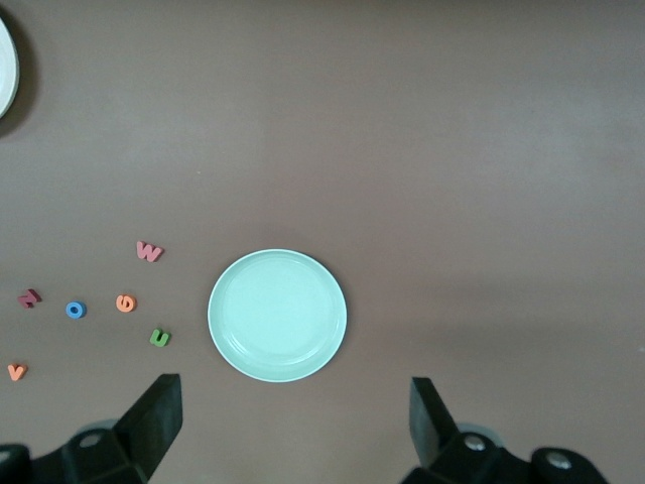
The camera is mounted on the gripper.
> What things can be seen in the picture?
A mint-green plate, six small colourful letter-like pieces, part of a white round object and two black gripper fingers are on or above a plain grey-brown surface.
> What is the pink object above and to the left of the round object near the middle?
A letter W
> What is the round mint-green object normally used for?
It is normally used for serving or holding food.
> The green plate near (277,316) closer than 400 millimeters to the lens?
no
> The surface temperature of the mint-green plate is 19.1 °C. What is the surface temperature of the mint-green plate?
19.1 °C
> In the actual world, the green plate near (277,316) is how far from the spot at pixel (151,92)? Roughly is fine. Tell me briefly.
Estimated: 365 millimeters.
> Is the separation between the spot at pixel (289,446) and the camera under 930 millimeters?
yes
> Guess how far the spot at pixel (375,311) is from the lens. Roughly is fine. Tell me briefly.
Close to 580 millimeters.
